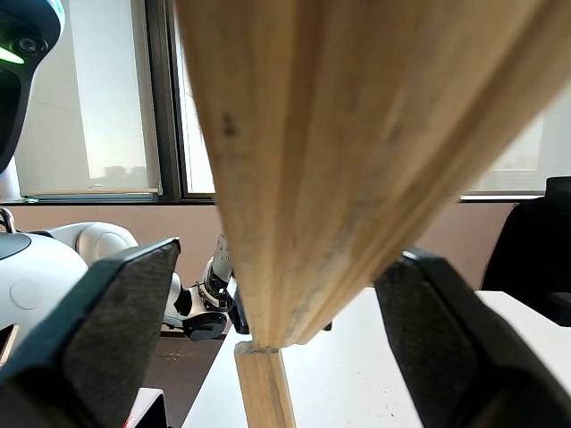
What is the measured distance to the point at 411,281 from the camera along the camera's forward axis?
7.0 cm

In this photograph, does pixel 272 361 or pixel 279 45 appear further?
pixel 272 361

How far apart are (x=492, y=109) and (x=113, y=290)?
0.081 metres

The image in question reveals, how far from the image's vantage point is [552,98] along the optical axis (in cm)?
4.4

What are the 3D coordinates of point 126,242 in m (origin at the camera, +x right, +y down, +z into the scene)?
(-0.182, 0.033, 0.307)

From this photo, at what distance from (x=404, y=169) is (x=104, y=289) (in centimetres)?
6.7

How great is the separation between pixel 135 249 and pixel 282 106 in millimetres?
67

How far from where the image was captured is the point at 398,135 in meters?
0.042

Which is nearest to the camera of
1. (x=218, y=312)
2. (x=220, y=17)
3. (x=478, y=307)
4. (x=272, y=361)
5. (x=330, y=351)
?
(x=220, y=17)

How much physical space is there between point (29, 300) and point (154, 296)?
0.527ft

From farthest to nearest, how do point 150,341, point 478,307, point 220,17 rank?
point 150,341, point 478,307, point 220,17

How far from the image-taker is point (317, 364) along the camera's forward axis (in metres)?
0.508

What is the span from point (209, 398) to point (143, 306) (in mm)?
463

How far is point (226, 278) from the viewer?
1.243 feet

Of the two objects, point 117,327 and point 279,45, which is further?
point 117,327

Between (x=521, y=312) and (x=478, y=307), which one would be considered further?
(x=521, y=312)

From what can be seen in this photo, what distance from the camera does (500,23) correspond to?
0.110 ft

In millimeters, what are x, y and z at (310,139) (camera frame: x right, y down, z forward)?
(4, -11, 43)

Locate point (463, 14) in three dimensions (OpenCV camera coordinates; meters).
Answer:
(0.021, -0.023, 0.033)

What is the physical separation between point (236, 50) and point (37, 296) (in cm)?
22.9

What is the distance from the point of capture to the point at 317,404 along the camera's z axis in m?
0.418

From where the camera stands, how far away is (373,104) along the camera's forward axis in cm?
3.9

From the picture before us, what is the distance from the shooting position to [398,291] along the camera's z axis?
0.247ft
